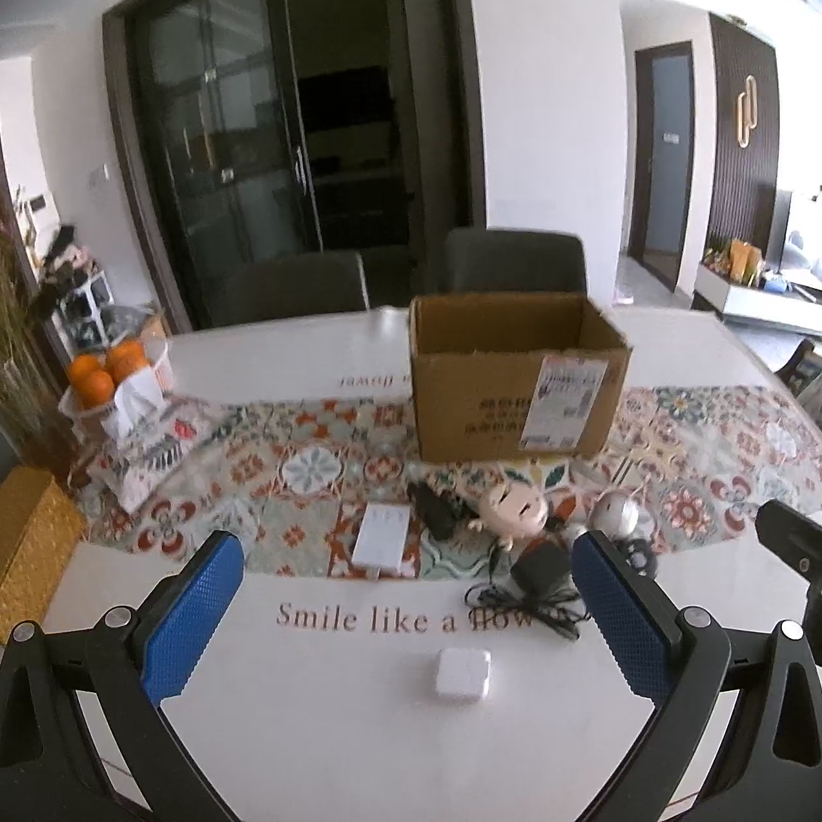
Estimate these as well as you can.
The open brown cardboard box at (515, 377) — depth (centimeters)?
Depth: 39.0 cm.
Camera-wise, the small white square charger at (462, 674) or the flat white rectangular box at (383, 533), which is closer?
Going with the small white square charger.
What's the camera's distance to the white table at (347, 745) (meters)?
I'd say 0.249 m.
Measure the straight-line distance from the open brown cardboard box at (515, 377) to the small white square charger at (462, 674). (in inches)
That's roughly 11.1 in.
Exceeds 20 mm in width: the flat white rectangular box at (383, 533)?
yes
